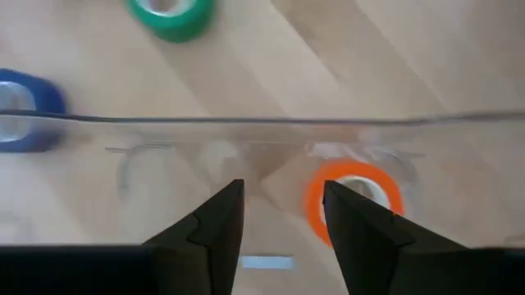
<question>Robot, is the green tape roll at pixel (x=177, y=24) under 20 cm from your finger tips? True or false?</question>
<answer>True.</answer>
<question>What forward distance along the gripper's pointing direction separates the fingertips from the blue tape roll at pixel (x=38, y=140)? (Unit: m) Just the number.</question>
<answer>0.097</answer>
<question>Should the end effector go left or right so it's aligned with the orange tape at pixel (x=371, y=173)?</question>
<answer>right</answer>
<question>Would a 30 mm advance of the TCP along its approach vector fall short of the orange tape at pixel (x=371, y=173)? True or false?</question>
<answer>True.</answer>
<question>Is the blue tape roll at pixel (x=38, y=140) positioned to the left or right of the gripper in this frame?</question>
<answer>left</answer>
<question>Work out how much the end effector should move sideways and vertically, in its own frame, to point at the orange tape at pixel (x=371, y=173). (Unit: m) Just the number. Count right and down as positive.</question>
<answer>(0.062, 0.023)</answer>
